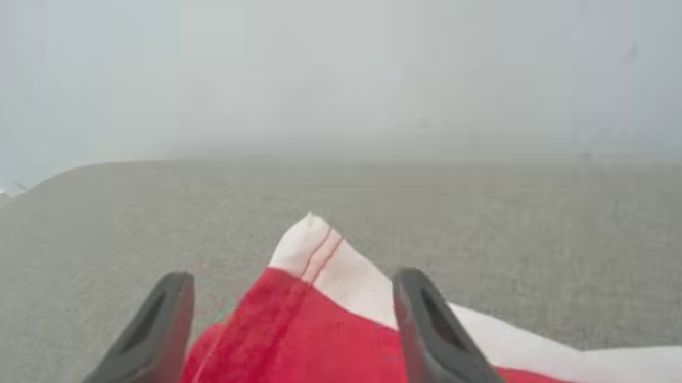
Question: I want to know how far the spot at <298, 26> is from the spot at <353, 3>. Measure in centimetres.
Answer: 6.1 cm

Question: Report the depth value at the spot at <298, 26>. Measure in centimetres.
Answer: 49.5 cm

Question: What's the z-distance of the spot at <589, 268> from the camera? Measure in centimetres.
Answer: 22.0 cm

